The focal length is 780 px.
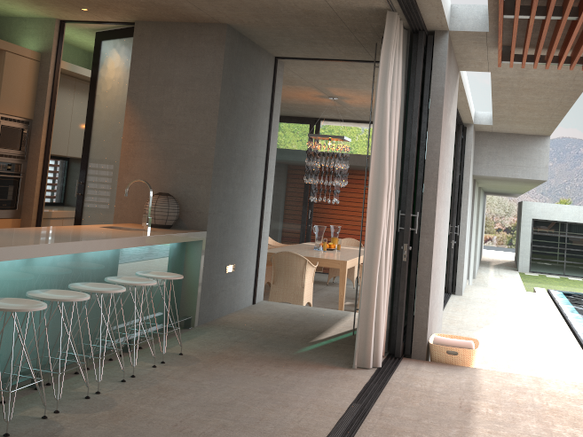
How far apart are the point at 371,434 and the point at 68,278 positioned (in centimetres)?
232

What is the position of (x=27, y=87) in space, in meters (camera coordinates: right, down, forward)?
(-2.72, -1.34, 7.94)

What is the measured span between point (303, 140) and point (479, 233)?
44.9ft

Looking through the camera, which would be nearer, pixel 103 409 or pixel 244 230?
pixel 103 409

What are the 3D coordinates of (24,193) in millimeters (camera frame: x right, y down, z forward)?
(-2769, -260, 8147)

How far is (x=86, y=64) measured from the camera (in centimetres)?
1018

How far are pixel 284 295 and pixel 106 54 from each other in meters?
3.99

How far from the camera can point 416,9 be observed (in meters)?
6.16

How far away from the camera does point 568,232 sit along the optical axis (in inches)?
1223

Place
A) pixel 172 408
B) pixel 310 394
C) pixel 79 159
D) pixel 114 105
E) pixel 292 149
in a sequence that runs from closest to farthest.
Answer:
pixel 172 408 → pixel 310 394 → pixel 114 105 → pixel 79 159 → pixel 292 149

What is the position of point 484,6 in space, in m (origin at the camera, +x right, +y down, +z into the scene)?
(1.76, -1.92, 6.96)

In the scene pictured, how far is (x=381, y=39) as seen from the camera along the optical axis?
25.3ft

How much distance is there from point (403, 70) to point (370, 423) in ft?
10.9

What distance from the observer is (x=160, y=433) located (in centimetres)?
441

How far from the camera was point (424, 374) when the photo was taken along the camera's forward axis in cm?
659

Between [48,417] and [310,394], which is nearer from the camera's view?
[48,417]

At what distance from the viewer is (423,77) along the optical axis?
7.39m

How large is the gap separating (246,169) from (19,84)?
253 centimetres

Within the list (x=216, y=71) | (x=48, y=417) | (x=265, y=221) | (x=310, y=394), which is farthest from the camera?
(x=265, y=221)

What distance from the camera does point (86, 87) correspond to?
9.52m

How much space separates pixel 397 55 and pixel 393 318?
2.34 m

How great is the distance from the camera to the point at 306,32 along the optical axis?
768 centimetres

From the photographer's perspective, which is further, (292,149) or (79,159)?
(292,149)
